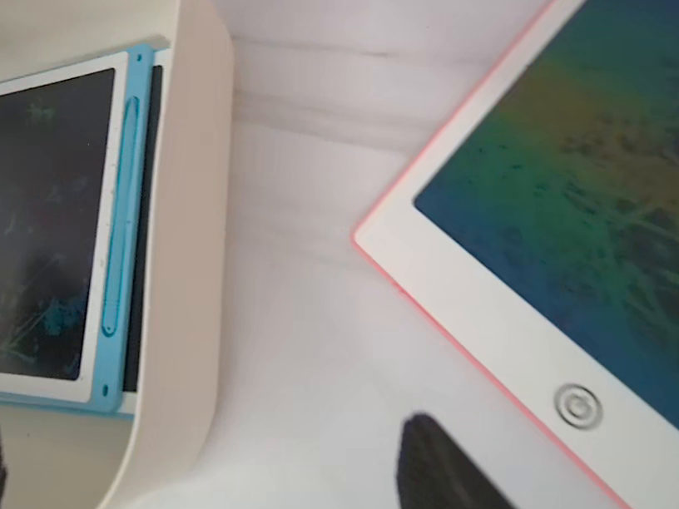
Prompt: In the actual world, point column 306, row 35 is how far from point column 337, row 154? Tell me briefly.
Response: Somewhere around 0.066 metres.

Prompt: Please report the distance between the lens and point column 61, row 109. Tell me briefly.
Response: Somewhere near 0.310 metres.

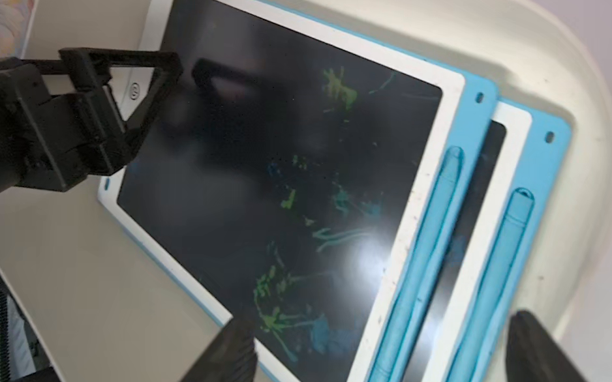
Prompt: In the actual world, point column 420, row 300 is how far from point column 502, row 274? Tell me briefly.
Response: Somewhere around 0.042 metres.

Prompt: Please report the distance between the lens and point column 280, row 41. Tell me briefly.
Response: Somewhere near 0.260 metres.

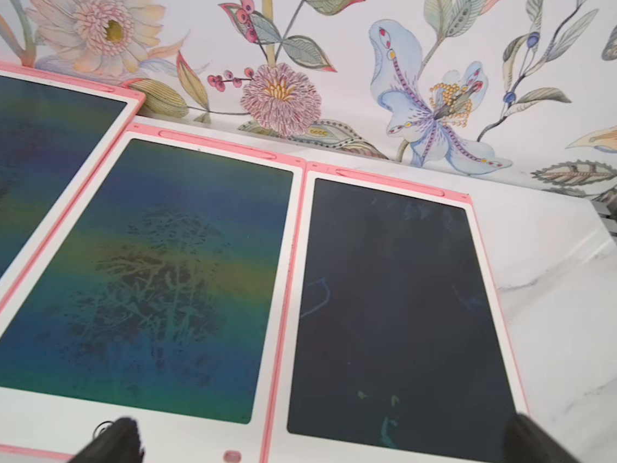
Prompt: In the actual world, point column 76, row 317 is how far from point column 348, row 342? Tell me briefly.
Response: Somewhere around 0.194 metres.

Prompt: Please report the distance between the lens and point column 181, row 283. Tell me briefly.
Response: Somewhere near 0.286 metres.

